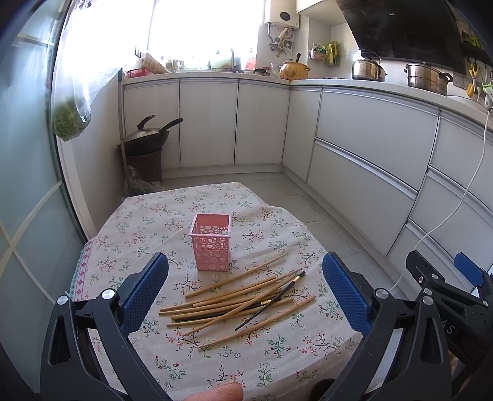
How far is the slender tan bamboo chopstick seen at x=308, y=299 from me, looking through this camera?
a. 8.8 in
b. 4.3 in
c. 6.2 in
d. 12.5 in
d. 12.5 in

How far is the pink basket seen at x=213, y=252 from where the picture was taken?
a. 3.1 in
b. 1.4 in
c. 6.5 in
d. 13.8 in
d. 13.8 in

